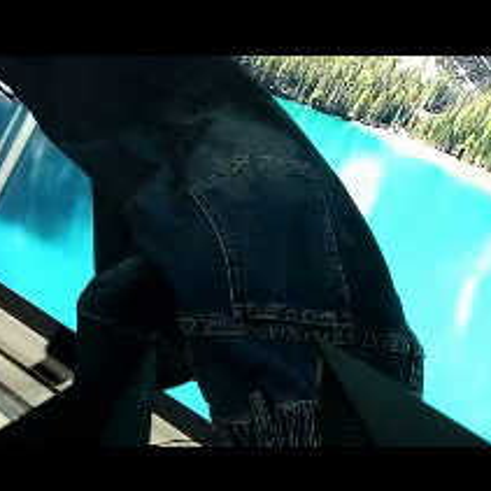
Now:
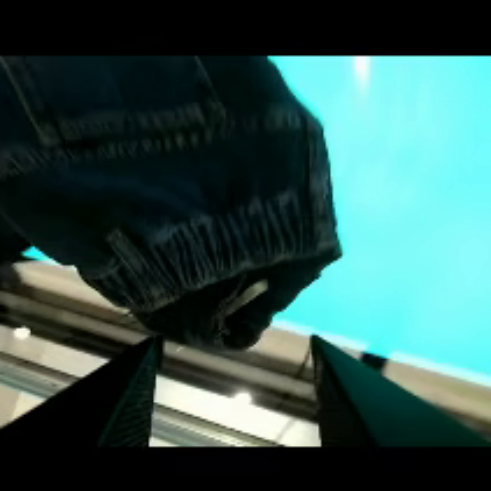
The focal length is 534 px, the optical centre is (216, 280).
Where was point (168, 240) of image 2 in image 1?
[291, 411]
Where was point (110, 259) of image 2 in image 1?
[247, 412]
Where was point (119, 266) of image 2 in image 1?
[251, 419]
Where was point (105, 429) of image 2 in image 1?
on the gripper
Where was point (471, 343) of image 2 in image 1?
out of view
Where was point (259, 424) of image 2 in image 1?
out of view
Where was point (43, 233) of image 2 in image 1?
[209, 378]
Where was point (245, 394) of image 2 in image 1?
out of view
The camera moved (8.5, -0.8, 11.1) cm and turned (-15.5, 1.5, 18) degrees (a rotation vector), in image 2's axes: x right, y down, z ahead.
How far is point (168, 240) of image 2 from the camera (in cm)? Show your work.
In image 1: (291, 411)
Lens distortion: small
Corrected for the turn = (291, 411) rotated by (15.5, -1.5, -18) degrees = (289, 240)
Disparity in x = 289 - 168 = 121 px
Pixels from centre = 289 - 216 = 73 px
Depth = (focal length * move right - pixels from centre * move ahead) / disparity = (534 * 8.5 - 73 * 11.1) / 121 = (4539 - 810.3) / 121 = 3728.7 / 121 = 30.8 cm
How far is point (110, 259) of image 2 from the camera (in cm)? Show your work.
In image 1: (247, 412)
Lens distortion: small
Corrected for the turn = (247, 412) rotated by (15.5, -1.5, -18) degrees = (248, 254)
Disparity in x = 248 - 110 = 138 px
Pixels from centre = 248 - 216 = 32 px
Depth = (focal length * move right - pixels from centre * move ahead) / disparity = (534 * 8.5 - 32 * 11.1) / 138 = (4539 - 355.2) / 138 = 4183.8 / 138 = 30.3 cm
